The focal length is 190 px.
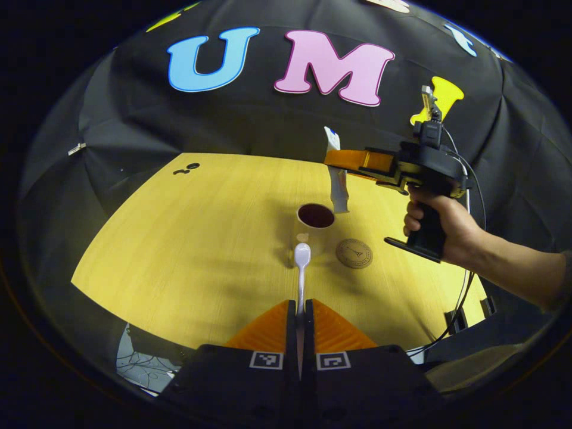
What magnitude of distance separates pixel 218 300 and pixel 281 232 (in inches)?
8.86

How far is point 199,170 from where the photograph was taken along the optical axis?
2.091 ft

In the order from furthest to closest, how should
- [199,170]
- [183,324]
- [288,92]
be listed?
[199,170]
[288,92]
[183,324]

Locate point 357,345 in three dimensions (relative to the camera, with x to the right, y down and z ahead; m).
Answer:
(0.036, 0.079, 0.072)

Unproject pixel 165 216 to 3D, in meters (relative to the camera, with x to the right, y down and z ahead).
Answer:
(-0.325, 0.004, 0.442)

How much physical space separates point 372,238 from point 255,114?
22.96 inches

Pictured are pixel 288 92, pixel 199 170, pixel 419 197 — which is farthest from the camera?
pixel 199 170

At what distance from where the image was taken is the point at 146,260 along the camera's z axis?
1.090 ft

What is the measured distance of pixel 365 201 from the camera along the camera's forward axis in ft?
1.908

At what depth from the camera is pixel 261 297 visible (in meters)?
0.311

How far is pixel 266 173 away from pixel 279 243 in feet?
1.114

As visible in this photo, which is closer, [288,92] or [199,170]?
[288,92]

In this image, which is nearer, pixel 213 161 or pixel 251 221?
pixel 251 221

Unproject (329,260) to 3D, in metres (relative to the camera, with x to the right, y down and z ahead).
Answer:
(0.094, 0.113, 0.396)

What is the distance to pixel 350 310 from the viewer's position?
30.3 centimetres

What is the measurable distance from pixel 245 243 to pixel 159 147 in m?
0.644

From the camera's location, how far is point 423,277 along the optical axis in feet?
1.199

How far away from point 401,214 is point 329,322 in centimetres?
57.8

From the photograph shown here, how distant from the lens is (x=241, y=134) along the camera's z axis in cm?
64.5

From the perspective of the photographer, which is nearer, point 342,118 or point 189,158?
point 342,118

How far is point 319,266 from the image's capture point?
381 millimetres

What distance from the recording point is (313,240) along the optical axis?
363mm

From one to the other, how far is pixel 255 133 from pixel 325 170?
12.28 inches
